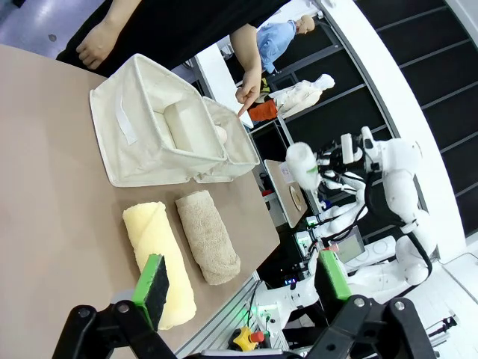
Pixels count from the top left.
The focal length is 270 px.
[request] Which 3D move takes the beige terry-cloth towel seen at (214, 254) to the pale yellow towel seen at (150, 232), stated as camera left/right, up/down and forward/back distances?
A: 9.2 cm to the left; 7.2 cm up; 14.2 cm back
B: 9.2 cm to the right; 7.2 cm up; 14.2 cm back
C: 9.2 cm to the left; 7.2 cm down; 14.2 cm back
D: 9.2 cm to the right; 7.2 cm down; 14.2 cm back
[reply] A: 9.2 cm to the left; 7.2 cm up; 14.2 cm back
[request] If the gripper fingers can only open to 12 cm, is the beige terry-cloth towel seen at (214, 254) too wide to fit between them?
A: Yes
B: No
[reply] B: No
